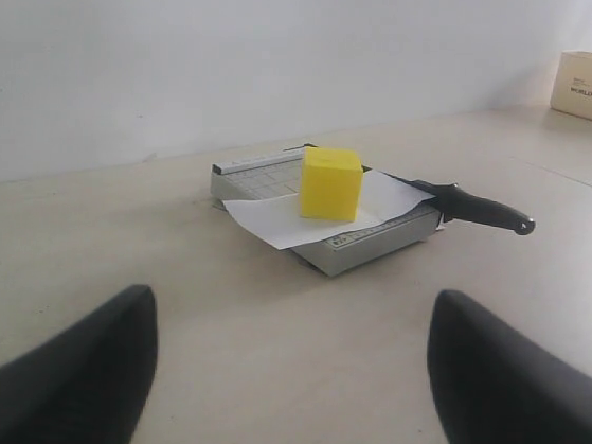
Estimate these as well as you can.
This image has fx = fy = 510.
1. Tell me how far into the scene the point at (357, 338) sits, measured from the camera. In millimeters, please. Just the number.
444
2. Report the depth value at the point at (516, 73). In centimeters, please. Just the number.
124.6
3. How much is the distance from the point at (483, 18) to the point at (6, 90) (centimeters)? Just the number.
90.7
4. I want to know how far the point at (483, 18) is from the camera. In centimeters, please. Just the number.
106.1
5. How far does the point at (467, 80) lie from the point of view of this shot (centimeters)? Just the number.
113.4
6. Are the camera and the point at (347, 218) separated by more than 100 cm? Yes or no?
no
